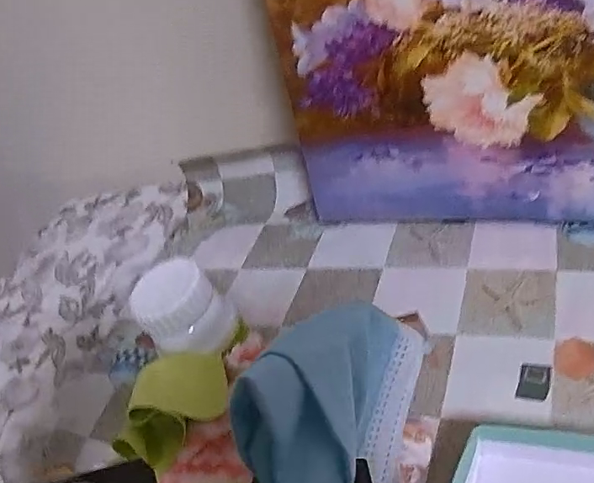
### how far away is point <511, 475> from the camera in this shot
24.1 cm.

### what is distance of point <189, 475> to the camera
26.7 cm.

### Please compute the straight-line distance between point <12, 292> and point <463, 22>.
61.1 cm.

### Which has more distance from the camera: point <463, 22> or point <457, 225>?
Point <457, 225>.

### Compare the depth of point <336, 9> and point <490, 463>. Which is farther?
Point <336, 9>.

